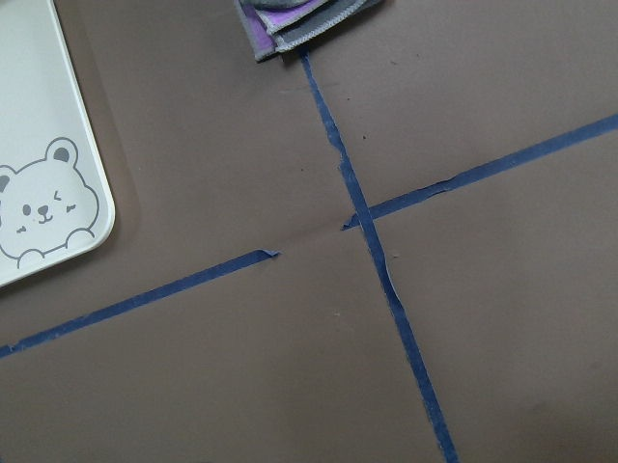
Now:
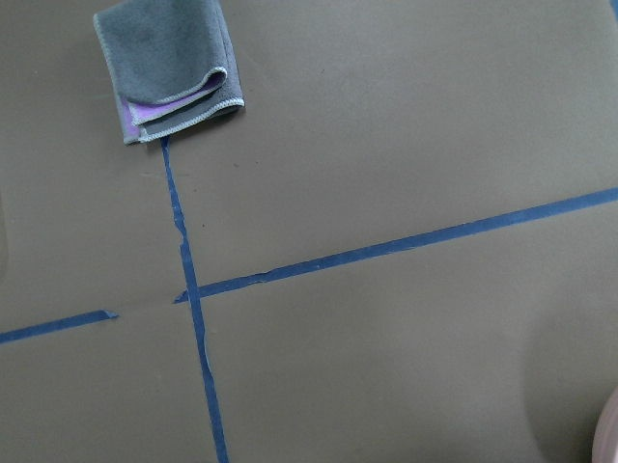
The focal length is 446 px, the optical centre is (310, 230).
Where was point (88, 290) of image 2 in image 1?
[239, 231]
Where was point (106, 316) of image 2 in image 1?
[266, 256]
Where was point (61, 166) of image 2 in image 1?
[185, 99]
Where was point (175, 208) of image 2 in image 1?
[327, 124]
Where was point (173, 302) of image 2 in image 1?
[341, 229]
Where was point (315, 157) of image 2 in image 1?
[490, 37]
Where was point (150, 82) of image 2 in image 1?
out of view
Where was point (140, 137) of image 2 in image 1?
[278, 47]
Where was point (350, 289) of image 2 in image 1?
[557, 183]
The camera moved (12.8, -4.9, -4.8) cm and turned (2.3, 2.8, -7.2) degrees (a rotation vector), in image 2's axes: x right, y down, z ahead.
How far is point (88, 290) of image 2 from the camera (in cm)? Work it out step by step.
Same point in image 1: (239, 231)
Lens distortion: small
Corrected for the turn = (239, 231) rotated by (-2.3, -2.8, 7.2) degrees = (216, 239)
Shift in x = 216 - 88 = 128 px
Pixels from centre = 216 - 310 = -94 px
Depth = (focal length · move right - pixels from centre · move ahead) / shift = (446 · 12.8 - (-94) · (-4.8)) / 128 = (5708.8 - 451.2) / 128 = 5257.6 / 128 = 41.1 cm
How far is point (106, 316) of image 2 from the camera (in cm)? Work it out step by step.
Same point in image 1: (266, 256)
Lens distortion: small
Corrected for the turn = (266, 256) rotated by (-2.3, -2.8, 7.2) degrees = (240, 267)
Shift in x = 240 - 106 = 134 px
Pixels from centre = 240 - 310 = -70 px
Depth = (focal length · move right - pixels from centre · move ahead) / shift = (446 · 12.8 - (-70) · (-4.8)) / 134 = (5708.8 - 336) / 134 = 5372.8 / 134 = 40.1 cm
